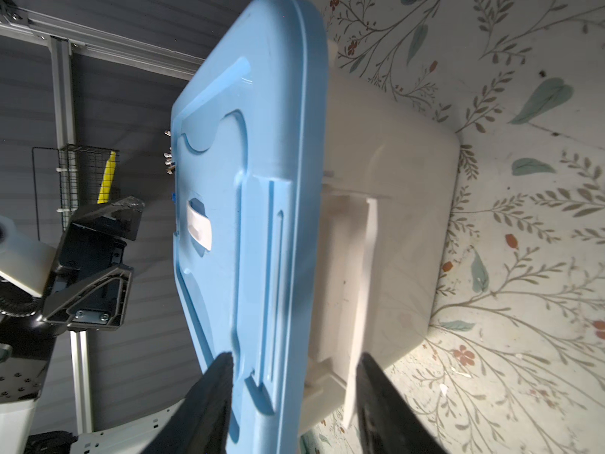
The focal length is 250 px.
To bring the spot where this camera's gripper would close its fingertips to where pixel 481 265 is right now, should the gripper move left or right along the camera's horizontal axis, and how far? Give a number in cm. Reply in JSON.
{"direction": "right", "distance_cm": 14.1}

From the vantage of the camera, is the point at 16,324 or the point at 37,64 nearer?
the point at 16,324

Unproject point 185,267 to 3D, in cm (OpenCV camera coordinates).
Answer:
(-13.9, 4.5, 29.8)

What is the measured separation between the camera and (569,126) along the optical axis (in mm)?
156

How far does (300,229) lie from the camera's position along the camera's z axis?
0.10 meters

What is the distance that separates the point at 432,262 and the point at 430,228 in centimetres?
3.0

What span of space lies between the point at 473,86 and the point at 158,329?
892 millimetres

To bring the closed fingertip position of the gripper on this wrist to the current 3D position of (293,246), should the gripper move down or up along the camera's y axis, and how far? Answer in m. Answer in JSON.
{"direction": "up", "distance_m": 0.041}

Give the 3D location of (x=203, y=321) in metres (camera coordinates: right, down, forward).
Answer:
(-0.097, 0.085, 0.246)

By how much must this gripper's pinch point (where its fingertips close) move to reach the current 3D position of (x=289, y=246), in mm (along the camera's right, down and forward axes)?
(-1, -41, 3)

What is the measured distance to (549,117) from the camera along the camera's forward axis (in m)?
0.16

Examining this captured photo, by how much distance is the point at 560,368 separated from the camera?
0.555ft

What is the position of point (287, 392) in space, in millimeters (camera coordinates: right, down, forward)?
(-7, 67, 112)

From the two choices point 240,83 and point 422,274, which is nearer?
point 240,83

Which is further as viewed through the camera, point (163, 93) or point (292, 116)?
point (163, 93)

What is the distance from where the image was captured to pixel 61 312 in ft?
0.74

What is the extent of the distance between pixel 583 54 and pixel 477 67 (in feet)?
0.19

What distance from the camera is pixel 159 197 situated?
713 millimetres

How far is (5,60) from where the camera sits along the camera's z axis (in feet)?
1.68

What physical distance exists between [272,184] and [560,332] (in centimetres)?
20.1

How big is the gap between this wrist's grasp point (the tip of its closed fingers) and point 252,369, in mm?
49

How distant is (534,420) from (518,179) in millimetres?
154

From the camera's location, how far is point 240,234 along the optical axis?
141 millimetres

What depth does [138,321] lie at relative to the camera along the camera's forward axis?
727mm

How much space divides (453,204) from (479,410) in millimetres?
154

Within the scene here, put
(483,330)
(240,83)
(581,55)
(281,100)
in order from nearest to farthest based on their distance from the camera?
(281,100), (240,83), (581,55), (483,330)

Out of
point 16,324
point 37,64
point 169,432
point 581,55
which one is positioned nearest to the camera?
point 169,432
